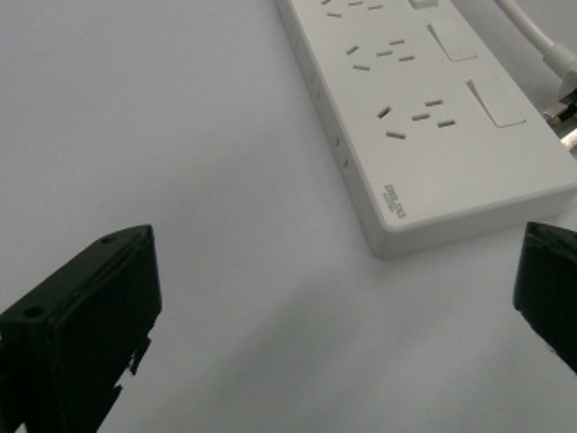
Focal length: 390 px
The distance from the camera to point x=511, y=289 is 6 inches.
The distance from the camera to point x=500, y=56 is 9 inches.
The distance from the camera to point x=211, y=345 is 6 inches.
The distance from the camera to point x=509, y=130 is 6 inches.
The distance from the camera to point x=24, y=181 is 8 inches.
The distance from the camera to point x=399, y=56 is 7 inches.
